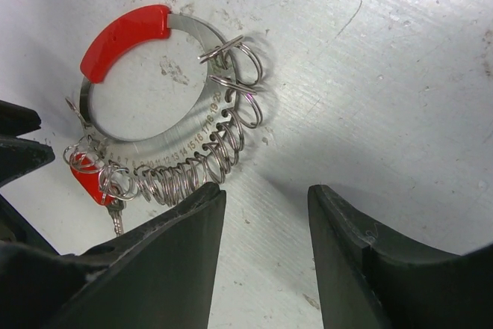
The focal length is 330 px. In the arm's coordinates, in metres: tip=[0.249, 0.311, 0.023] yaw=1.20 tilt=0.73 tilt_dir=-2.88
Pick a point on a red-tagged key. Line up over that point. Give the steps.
Red-tagged key: pixel (87, 179)
Going straight down, the gripper lands at: (280, 176)
Offset right in the picture ≈ -0.158 m
Offset up in the picture ≈ -0.032 m
Picture right, in the arm's axes = (cos(yaw), sin(yaw)) = (cos(1.20), sin(1.20)) = (0.362, 0.932)
Picture up, in the arm's axes = (-sin(yaw), cos(yaw)) = (-0.932, 0.362)
Move = offset right · picture right + offset up · picture up = -0.158 · (0.362, 0.932) + (-0.032) · (-0.932, 0.362) = (-0.027, -0.159) m
Target = tip + move = (0.249, 0.311) + (-0.027, -0.159) = (0.222, 0.152) m
Distance to move = √((-0.027)² + (-0.159)²) = 0.161 m
Already lined up (within 0.02 m)? 0.161 ≥ 0.02, so no
